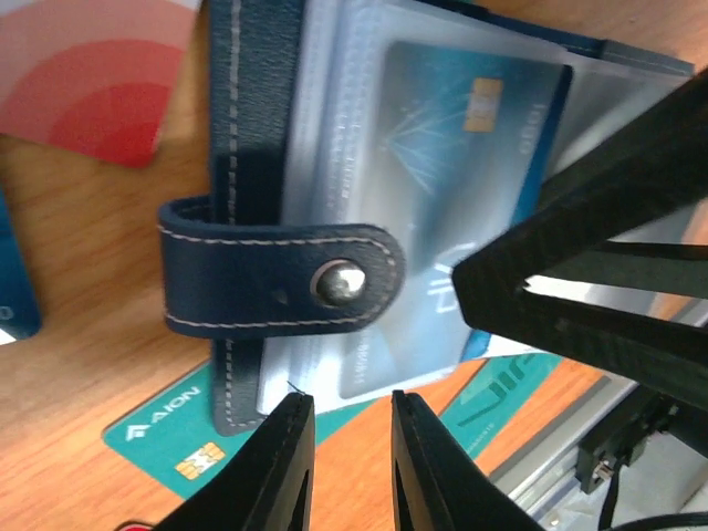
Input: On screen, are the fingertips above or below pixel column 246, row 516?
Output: above
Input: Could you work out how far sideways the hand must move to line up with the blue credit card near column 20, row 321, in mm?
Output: left by 58 mm
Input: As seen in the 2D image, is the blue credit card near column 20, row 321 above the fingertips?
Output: yes
